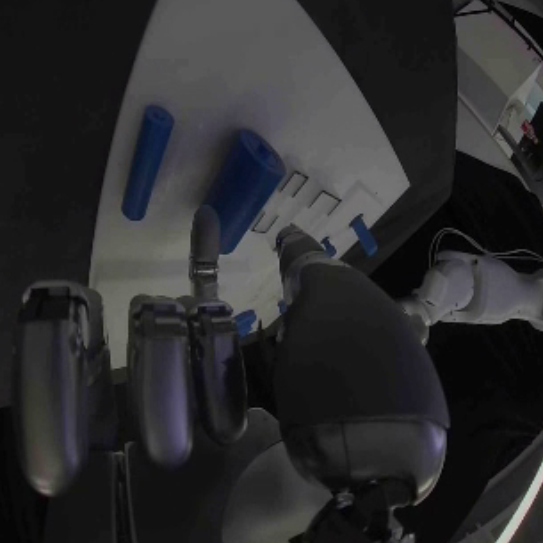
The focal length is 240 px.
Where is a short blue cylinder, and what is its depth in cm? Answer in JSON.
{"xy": [155, 129], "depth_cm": 9.2}
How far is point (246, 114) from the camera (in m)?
0.123
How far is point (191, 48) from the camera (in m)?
0.085
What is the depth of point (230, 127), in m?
0.125
